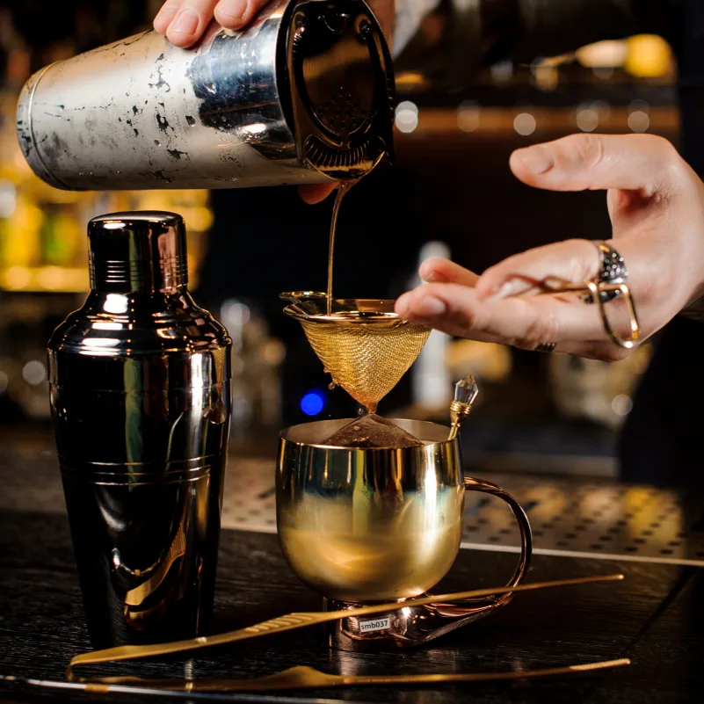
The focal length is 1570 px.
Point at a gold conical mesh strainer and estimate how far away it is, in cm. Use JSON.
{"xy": [359, 341], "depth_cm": 78.3}
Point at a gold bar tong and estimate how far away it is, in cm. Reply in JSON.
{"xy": [316, 675], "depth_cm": 71.7}
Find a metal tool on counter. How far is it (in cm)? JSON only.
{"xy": [303, 622], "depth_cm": 74.6}
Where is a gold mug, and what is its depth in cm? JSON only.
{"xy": [381, 528], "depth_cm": 74.0}
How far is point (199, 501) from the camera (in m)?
0.779
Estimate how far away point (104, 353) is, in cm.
74.9
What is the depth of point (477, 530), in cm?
100.6
